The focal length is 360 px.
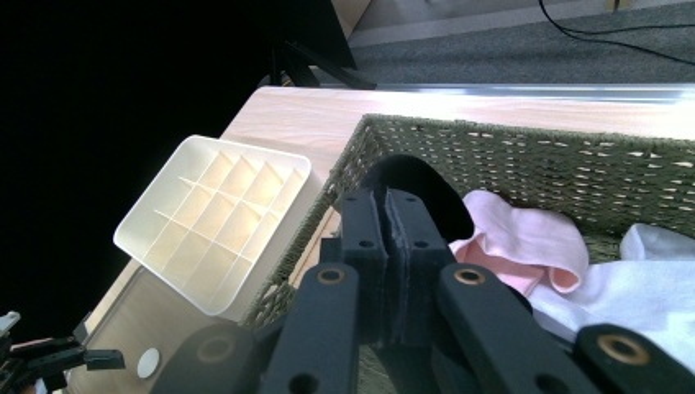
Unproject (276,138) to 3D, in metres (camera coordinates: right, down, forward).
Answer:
(-0.117, -0.094, 0.590)

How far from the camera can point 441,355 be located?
2.79 inches

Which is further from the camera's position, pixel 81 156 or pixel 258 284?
pixel 81 156

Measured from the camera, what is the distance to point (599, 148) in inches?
9.08

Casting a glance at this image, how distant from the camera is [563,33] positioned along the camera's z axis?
4.164 feet

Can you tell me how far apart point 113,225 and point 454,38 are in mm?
1552

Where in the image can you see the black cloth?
(420, 178)

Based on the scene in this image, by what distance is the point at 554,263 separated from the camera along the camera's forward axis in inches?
10.22

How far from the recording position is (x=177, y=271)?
46.4cm

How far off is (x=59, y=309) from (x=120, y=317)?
3.124 feet

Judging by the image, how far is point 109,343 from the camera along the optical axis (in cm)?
51.3

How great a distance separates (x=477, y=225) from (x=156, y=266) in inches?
15.84

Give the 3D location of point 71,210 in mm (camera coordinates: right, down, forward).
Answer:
(-924, 51, 1184)

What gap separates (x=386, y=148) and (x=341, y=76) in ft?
4.236

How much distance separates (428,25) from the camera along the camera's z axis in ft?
5.468

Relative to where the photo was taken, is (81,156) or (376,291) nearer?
(376,291)

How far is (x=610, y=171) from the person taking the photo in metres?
0.242

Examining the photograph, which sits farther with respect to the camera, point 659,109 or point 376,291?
point 659,109
